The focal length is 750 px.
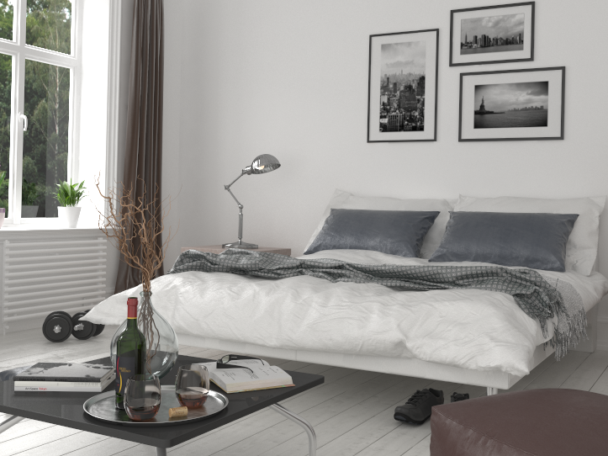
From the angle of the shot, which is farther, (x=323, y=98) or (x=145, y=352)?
(x=323, y=98)

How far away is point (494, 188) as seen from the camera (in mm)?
5115

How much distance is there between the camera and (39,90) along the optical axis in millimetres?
5600

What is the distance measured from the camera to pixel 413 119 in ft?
17.7

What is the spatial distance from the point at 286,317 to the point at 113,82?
328 cm

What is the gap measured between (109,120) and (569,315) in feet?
12.6

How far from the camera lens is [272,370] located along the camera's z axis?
2434 millimetres

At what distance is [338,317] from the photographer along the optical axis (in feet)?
10.1

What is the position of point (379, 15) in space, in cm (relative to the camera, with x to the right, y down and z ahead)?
(57, -159, 552)

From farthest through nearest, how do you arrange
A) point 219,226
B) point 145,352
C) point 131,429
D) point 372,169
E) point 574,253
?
point 219,226, point 372,169, point 574,253, point 145,352, point 131,429

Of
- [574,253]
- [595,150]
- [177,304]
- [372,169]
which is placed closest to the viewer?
[177,304]

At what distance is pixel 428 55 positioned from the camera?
5.32m

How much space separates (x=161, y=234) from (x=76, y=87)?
1.34m

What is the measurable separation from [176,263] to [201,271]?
0.55 ft

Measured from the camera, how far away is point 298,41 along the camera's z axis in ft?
19.2

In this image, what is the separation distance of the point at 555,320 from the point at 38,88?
4.15m

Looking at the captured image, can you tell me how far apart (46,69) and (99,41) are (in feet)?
1.50

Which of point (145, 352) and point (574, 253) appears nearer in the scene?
point (145, 352)

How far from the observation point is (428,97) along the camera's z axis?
5331 mm

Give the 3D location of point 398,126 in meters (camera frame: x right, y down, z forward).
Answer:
(0.69, -0.75, 5.45)

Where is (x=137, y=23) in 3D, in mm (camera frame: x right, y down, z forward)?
(-1307, -1609, 5846)

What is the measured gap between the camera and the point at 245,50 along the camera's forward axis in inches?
241
